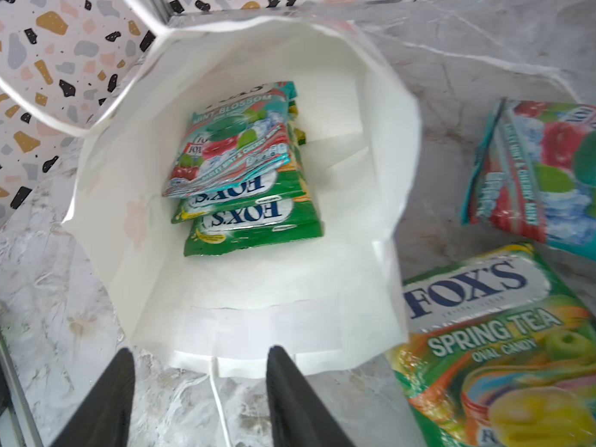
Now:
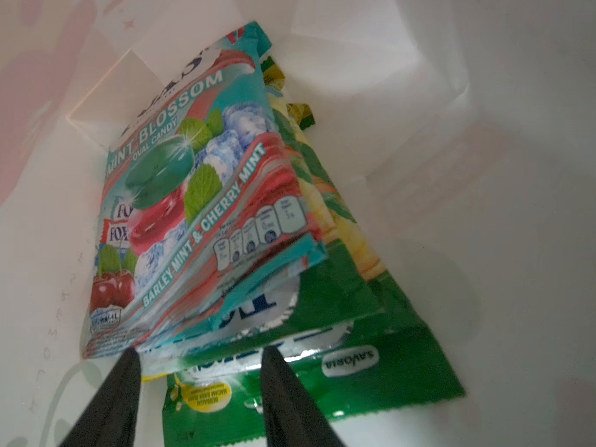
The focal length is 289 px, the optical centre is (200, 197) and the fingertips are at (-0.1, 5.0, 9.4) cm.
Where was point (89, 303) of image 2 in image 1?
[170, 175]
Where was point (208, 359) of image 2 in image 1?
[224, 209]
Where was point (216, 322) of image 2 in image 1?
[239, 183]
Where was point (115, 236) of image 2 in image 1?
[193, 150]
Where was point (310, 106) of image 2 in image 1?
[306, 134]
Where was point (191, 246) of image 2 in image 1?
[235, 158]
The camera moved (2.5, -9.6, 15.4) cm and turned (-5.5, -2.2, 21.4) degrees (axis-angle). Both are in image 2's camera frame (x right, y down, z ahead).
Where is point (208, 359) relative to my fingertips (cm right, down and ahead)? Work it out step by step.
In image 1: (224, 209)
Lens distortion: small
With the camera's turn undone = (224, 209) rotated by (5.5, 2.2, -21.4) degrees = (233, 170)
Shift in y = 170 - 359 = -189 px
Pixels from centre = 170 - 197 = -27 px
Depth = (focal length * move down - pixels from centre * move ahead) / shift = (289 * (-9.6) - (-27) * 15.4) / (-189) = (-2774.4 - (-415.8)) / (-189) = -2358.6 / (-189) = 12.5 cm
Right of the camera ≈ 0.4 cm
Down from the camera ≈ 6.6 cm
From the fingertips = (right, down, depth) - fingertips = (0.4, 6.6, 12.5) - (-0.1, 5.0, 9.4) = (0.5, 1.6, 3.1) cm
Between the fingers? no
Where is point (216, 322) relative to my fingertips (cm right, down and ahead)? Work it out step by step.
In image 1: (239, 183)
Lens distortion: small
With the camera's turn undone = (239, 183) rotated by (5.5, 2.2, -21.4) degrees = (237, 140)
Shift in y = 140 - 322 = -182 px
Pixels from centre = 140 - 197 = -57 px
Depth = (focal length * move down - pixels from centre * move ahead) / shift = (289 * (-9.6) - (-57) * 15.4) / (-182) = (-2774.4 - (-877.8)) / (-182) = -1896.6 / (-182) = 10.4 cm
Right of the camera ≈ 0.6 cm
Down from the camera ≈ 4.2 cm
From the fingertips = (right, down, depth) - fingertips = (0.6, 4.2, 10.4) - (-0.1, 5.0, 9.4) = (0.7, -0.8, 1.0) cm
Between the fingers? maybe
